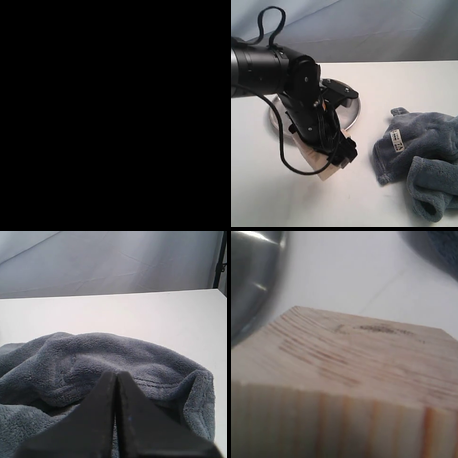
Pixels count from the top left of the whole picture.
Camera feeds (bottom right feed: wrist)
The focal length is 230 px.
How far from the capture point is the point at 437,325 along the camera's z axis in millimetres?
190

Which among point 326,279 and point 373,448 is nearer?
point 373,448

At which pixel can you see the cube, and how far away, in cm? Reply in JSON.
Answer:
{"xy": [363, 373], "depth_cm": 6.0}

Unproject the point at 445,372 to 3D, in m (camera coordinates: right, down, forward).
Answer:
(0.030, 0.008, 0.069)

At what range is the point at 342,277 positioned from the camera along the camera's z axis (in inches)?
7.10

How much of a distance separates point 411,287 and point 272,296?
110 millimetres

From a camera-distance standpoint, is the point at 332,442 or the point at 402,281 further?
the point at 402,281

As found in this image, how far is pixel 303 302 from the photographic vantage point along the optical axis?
0.185m

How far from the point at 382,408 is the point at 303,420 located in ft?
0.054

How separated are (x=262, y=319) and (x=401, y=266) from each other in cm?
11.8

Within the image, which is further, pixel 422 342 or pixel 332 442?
pixel 422 342

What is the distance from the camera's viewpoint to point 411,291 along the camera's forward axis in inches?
7.19

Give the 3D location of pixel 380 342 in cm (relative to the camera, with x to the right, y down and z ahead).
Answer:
(1.3, -0.1, 8.5)

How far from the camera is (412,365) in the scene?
70mm

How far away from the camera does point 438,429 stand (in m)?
0.051

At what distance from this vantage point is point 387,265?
0.585 feet

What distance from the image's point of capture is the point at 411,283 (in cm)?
18.1

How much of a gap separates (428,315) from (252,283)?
5.54 inches
